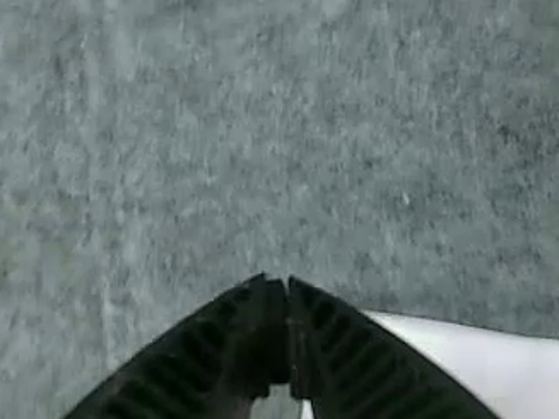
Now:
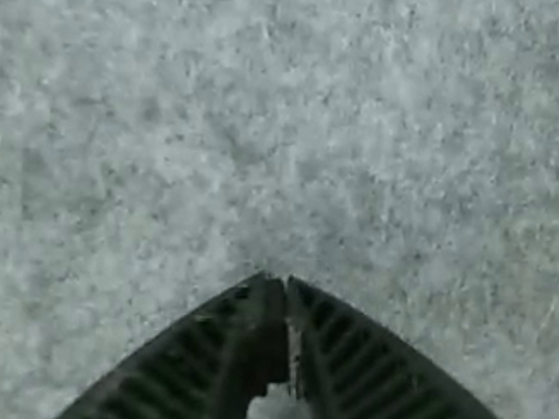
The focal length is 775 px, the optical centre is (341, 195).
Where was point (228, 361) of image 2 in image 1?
on the gripper
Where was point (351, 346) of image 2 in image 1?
on the gripper
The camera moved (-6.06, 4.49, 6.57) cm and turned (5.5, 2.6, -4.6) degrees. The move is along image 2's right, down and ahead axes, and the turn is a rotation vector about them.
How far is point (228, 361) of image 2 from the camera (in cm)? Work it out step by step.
Same point in image 1: it moves with the camera, so can't triangulate
Estimated depth ≈ 11.1 cm
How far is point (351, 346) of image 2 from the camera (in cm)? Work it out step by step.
Same point in image 1: it moves with the camera, so can't triangulate
Estimated depth ≈ 11.7 cm
